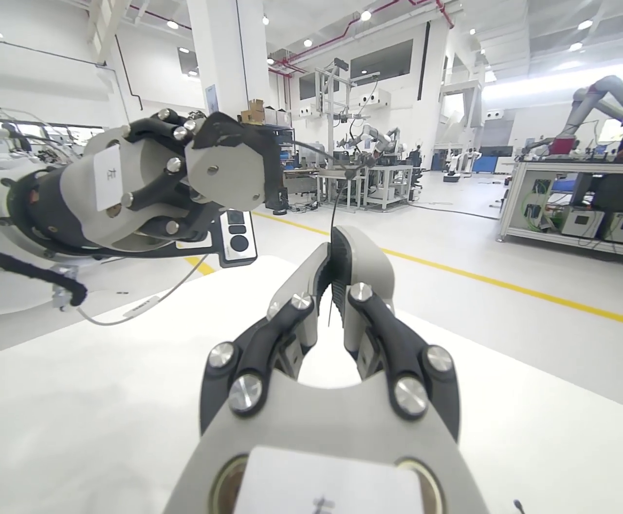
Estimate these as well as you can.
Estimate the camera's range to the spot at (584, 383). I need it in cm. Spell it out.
one hundred centimetres

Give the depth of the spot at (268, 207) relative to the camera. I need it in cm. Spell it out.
three hundred eighty-five centimetres

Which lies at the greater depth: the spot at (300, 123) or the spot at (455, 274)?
the spot at (300, 123)

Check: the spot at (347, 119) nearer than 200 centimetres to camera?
no

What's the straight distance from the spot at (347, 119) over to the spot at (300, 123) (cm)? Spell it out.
two hundred forty-eight centimetres

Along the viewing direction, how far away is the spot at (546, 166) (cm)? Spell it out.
two hundred twenty-nine centimetres

